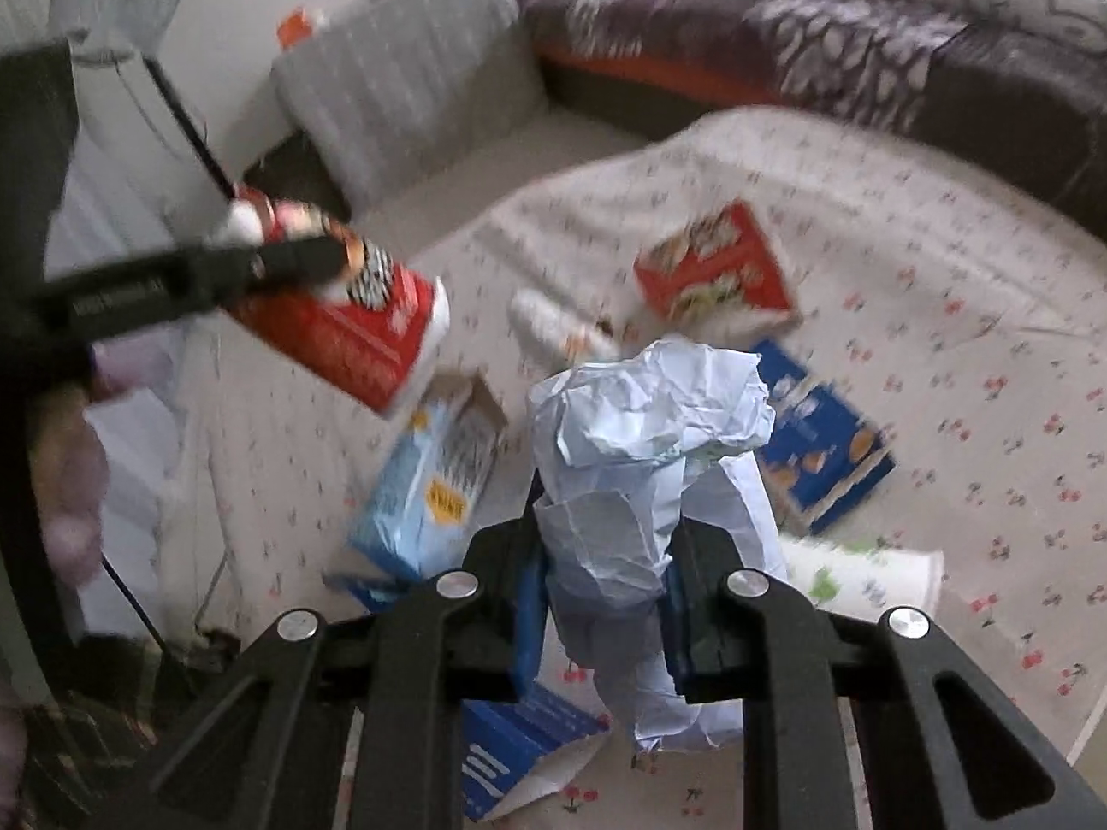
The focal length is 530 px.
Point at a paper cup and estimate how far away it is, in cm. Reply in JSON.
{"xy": [876, 575], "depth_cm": 16.4}
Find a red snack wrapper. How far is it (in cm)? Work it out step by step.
Location: (719, 262)
Edges: (657, 313), (774, 253)
Apparent span = sqrt((774 - 657)^2 + (313 - 253)^2) = 131 px
Real span: about 8.0 cm
Distance = focal length * real span / apparent span = 530 * 8.0 / 131 = 32.4 cm
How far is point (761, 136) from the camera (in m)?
0.479
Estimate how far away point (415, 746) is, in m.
0.046
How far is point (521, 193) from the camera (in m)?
0.528
